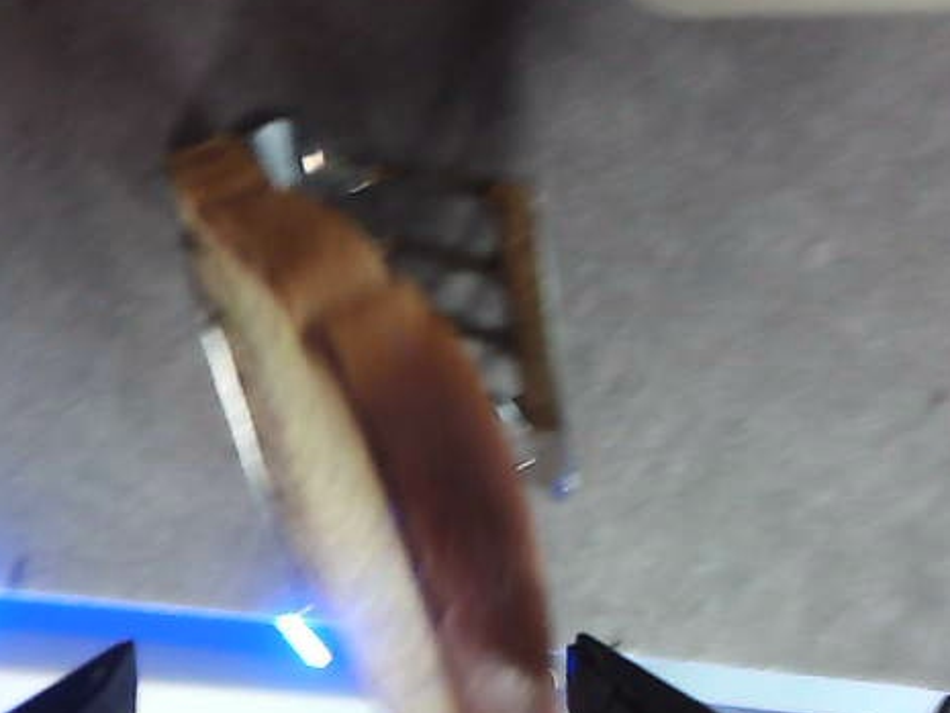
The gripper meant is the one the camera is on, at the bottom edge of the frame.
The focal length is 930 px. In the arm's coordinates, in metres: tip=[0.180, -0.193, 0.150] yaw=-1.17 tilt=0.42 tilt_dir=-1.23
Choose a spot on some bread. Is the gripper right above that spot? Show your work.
Bread: pixel (378, 481)
Going straight down, the gripper lands at: (135, 413)
Offset right in the picture ≈ 0.014 m
Offset up in the picture ≈ 0.021 m (as if seen from straight overhead; perspective puts the point's pixel below the landing spot)
Picture right, in the arm's axes = (cos(yaw), sin(yaw)) = (cos(-1.17), sin(-1.17)) = (0.390, -0.921)
Picture up, in the arm's axes = (-sin(yaw), cos(yaw)) = (0.921, 0.390)
Move = offset right × picture right + offset up × picture up = 0.014 × (0.390, -0.921) + 0.021 × (0.921, 0.390) = (0.025, -0.005) m
New position = tip + move = (0.180, -0.193) + (0.025, -0.005) = (0.205, -0.198) m
Distance to move = √(0.025² + (-0.005)²) = 0.025 m
Lined up (within 0.02 m)? 0.025 ≥ 0.02, so no
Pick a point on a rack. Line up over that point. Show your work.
Rack: pixel (515, 297)
Going straight down, the gripper lands at: (135, 413)
Offset right in the picture ≈ 0.113 m
Offset up in the picture ≈ 0.021 m
Picture right, in the arm's axes = (cos(yaw), sin(yaw)) = (cos(-1.17), sin(-1.17)) = (0.390, -0.921)
Picture up, in the arm's axes = (-sin(yaw), cos(yaw)) = (0.921, 0.390)
Move = offset right × picture right + offset up × picture up = 0.113 × (0.390, -0.921) + 0.021 × (0.921, 0.390) = (0.063, -0.096) m
New position = tip + move = (0.180, -0.193) + (0.063, -0.096) = (0.243, -0.289) m
Distance to move = √(0.063² + (-0.096)²) = 0.115 m
Already lined up (within 0.02 m)? 0.115 ≥ 0.02, so no
